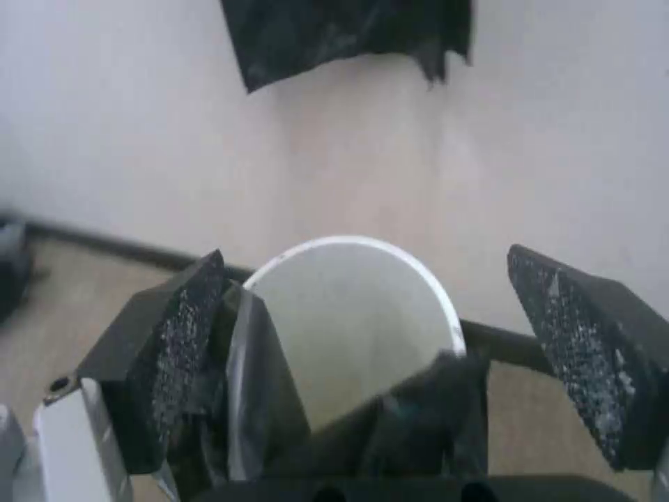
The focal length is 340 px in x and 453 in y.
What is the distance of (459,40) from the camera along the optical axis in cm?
32.8

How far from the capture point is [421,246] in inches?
21.51

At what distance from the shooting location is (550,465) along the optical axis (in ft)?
1.595

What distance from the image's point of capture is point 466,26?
319mm

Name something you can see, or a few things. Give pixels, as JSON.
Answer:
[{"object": "trash bag", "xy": [260, 376]}, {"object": "trash bin", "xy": [349, 307]}]

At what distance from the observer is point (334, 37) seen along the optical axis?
38.1 cm

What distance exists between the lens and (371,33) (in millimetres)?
368

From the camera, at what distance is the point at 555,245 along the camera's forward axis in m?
0.470
